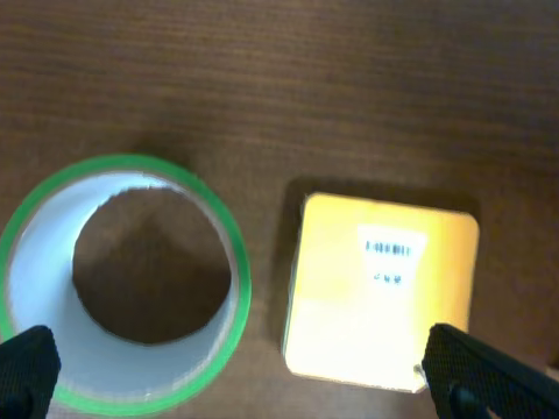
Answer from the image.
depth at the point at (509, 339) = 0.19 metres
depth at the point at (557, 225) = 0.20 metres
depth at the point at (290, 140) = 0.18 metres
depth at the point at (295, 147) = 0.18 metres
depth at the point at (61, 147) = 0.17 metres
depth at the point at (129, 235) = 0.17 metres
